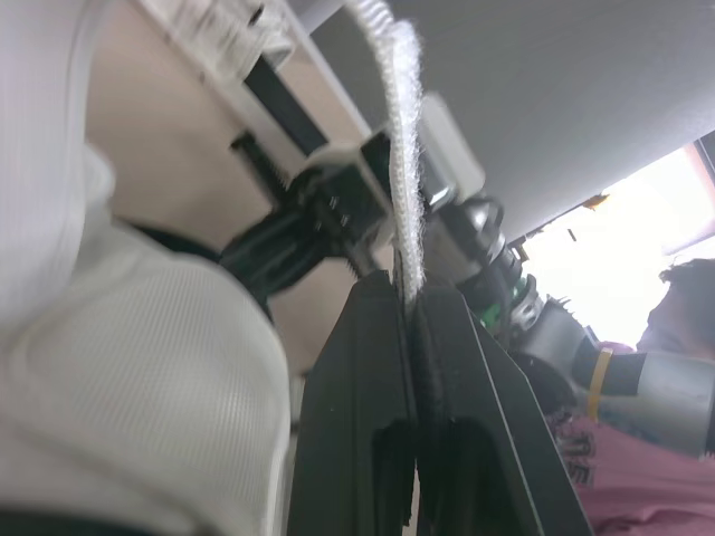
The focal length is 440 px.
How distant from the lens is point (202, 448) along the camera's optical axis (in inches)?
3.76

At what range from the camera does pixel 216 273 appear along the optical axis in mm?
144

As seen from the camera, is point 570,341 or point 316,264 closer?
point 316,264

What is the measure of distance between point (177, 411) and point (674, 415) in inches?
12.38

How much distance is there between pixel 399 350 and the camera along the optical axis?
2.55 inches

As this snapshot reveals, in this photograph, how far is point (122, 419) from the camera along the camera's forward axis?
8.9 cm

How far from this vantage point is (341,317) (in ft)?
0.240

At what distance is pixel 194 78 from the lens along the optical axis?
0.313m

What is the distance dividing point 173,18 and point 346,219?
20.1cm

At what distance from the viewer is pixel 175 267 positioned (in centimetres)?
13.2

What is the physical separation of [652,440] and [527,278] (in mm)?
134

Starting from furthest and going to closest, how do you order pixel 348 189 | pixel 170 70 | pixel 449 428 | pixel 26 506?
pixel 170 70 > pixel 348 189 > pixel 26 506 > pixel 449 428

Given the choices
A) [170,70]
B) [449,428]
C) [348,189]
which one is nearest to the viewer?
[449,428]

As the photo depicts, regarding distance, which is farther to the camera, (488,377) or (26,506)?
(26,506)

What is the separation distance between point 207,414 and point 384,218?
0.144m

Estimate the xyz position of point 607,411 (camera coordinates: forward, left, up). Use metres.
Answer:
(0.305, -0.174, -0.102)

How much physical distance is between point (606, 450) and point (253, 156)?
3.030 feet

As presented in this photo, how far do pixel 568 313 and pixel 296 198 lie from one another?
0.242 meters

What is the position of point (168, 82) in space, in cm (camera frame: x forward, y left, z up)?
(28.5, 12.5, 12.1)

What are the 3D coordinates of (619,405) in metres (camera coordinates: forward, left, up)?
(0.300, -0.180, -0.096)

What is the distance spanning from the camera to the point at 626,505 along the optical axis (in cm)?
81.2

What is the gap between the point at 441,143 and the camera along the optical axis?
183 mm
